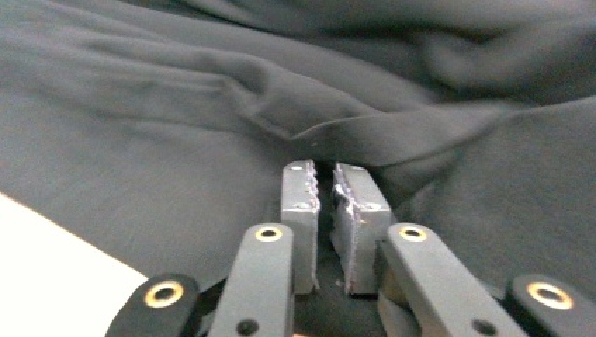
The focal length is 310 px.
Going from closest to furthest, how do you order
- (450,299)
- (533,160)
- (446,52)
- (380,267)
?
1. (450,299)
2. (380,267)
3. (533,160)
4. (446,52)

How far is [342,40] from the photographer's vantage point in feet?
0.475

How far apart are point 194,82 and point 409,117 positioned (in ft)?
0.266

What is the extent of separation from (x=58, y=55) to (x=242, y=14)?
8.7 cm

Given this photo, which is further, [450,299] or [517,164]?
[517,164]

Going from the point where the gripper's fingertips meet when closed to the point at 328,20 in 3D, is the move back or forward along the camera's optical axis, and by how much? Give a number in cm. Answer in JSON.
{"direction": "forward", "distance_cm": 3.3}

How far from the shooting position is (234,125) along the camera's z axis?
11.0 cm

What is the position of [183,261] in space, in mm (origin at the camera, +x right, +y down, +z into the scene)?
(-33, 27, 89)

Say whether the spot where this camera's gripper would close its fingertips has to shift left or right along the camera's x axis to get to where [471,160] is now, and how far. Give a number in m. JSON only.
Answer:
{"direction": "right", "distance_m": 0.047}

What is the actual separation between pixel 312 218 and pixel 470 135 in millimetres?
63

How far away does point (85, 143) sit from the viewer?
112 millimetres

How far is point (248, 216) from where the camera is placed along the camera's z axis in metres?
0.094

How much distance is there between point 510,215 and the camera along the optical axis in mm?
89

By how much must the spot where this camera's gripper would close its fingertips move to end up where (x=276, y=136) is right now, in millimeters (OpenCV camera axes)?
(-16, -17, -6)

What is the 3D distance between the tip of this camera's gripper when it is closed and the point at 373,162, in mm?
23

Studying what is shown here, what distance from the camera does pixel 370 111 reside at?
0.360ft

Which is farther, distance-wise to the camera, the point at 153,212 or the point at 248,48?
the point at 248,48

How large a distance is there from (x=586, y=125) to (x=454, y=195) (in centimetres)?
4.5

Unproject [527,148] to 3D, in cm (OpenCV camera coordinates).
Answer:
(7.3, -0.6, 9.6)

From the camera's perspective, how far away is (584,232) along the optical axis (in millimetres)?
83

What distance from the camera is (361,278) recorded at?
0.256 feet

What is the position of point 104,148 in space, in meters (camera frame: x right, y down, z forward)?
(-0.070, -0.007, 0.111)

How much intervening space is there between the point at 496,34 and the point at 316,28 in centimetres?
7.6

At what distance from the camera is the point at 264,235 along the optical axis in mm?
71

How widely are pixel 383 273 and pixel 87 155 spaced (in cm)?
10.6

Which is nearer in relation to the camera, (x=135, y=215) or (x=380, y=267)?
(x=380, y=267)

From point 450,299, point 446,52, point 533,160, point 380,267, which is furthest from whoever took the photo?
point 446,52
